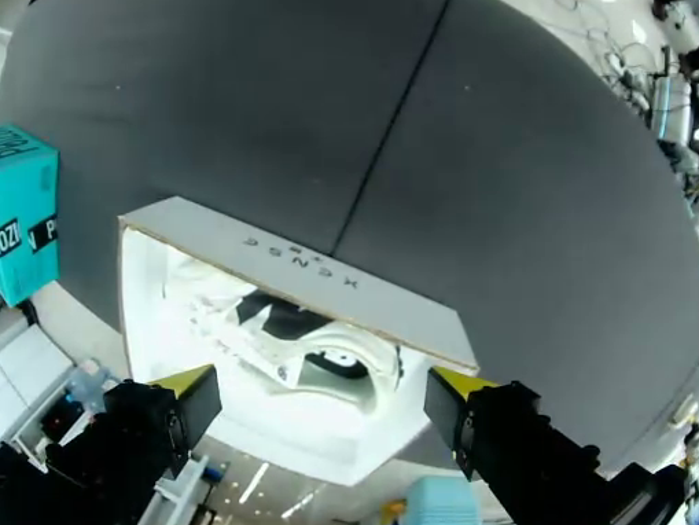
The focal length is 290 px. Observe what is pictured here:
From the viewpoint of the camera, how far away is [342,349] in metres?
0.26

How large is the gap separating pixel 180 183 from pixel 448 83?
1.065 ft

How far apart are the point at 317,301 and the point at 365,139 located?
0.17 metres

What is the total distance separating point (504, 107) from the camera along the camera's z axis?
9.53 inches

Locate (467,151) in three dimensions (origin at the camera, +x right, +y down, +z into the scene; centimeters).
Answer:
(12.3, -11.2, 26.5)

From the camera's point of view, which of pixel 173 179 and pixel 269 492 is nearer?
pixel 173 179

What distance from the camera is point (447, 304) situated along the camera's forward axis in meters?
0.33

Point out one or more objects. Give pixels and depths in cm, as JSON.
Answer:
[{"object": "white cardboard shoebox", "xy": [297, 264], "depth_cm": 27.4}]

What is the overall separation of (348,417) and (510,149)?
0.33 m

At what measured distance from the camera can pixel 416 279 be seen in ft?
1.05

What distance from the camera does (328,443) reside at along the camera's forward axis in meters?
0.41

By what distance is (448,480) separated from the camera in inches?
65.24

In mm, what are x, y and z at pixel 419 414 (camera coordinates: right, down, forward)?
(82, 171, 291)

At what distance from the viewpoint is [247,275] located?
22.5 centimetres

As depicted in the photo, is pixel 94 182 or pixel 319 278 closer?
pixel 319 278

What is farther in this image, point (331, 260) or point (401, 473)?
point (401, 473)

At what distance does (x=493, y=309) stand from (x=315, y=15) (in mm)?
394

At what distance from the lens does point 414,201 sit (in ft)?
0.95
